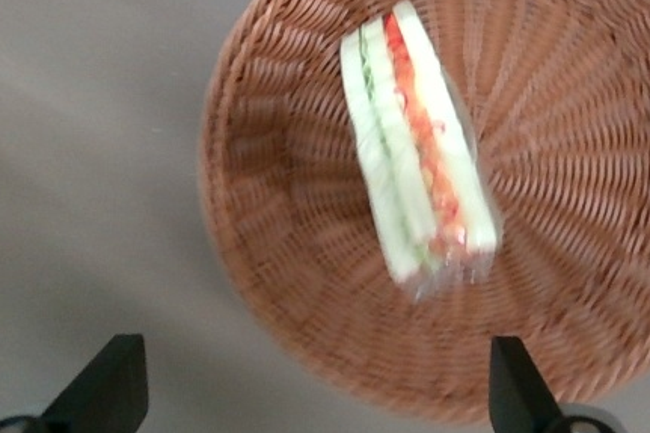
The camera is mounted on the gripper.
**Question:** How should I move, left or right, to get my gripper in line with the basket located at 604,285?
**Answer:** Right.

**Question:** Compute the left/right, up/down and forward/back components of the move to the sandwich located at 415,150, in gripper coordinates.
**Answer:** 35 millimetres right, 38 millimetres up, 111 millimetres forward.

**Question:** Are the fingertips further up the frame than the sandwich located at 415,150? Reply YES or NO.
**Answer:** NO.

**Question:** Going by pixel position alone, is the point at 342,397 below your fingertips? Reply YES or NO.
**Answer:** YES.

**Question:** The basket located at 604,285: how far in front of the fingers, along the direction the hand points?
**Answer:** Approximately 175 millimetres.

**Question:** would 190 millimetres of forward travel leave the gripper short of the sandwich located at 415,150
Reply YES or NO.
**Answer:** NO.

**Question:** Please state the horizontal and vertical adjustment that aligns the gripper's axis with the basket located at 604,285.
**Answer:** 154 millimetres right, 54 millimetres down.

